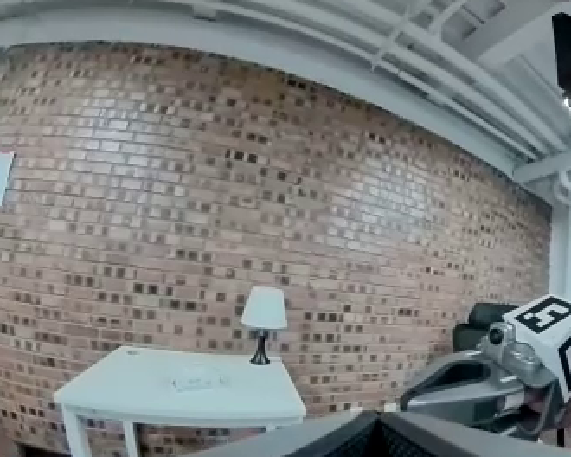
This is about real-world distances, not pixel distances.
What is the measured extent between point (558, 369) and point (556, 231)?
3.06m

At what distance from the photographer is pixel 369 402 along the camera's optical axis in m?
1.29

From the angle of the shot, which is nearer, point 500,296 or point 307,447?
point 307,447

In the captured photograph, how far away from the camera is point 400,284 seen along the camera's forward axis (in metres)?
1.46

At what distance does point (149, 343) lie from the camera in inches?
47.18

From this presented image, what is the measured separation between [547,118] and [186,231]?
2.92 m

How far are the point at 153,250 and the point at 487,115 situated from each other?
237.0 centimetres

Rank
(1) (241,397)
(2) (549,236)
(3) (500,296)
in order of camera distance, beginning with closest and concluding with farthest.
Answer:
(1) (241,397) < (3) (500,296) < (2) (549,236)

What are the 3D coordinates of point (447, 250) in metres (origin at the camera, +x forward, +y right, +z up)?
(1.554, 1.089, -0.112)

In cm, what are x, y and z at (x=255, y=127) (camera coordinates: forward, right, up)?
(146.5, -17.5, 54.3)

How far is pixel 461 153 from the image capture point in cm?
171.8

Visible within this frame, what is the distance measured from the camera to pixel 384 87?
65.44 inches

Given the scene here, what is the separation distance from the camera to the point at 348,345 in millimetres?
1339

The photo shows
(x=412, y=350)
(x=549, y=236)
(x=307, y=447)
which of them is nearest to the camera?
(x=307, y=447)

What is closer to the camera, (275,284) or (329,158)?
(275,284)

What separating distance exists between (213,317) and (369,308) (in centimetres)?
84.5

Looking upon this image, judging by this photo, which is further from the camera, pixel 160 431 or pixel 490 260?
pixel 490 260

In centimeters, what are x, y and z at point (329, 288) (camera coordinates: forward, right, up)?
(138.1, 23.0, -32.0)

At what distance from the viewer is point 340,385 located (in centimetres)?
129.0

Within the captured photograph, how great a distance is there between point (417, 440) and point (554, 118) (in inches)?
115.02

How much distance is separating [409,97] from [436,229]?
971 millimetres

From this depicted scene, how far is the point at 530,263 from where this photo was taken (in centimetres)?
172.5

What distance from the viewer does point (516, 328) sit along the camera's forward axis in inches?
6.70
